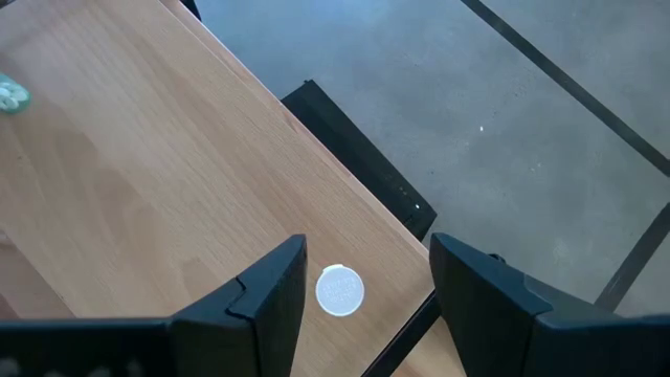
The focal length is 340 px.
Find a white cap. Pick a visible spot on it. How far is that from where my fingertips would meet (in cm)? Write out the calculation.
Where the fingertips would meet: pixel (375, 247), depth: about 10.9 cm
White cap: pixel (340, 289), depth: about 24.4 cm
Ahead = object depth - fingertip depth = 24.4 - 10.9 = 13.5 cm
Right of the fingertips: about -1.2 cm
Down from the fingertips: about 5.3 cm
Straight-line distance = sqrt(ahead^2 + right^2 + down^2) = sqrt(13.5^2 + (-1.2)^2 + 5.3^2) = 14.6 cm
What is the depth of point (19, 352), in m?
0.035
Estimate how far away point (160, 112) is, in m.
0.268
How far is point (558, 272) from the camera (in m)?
1.286
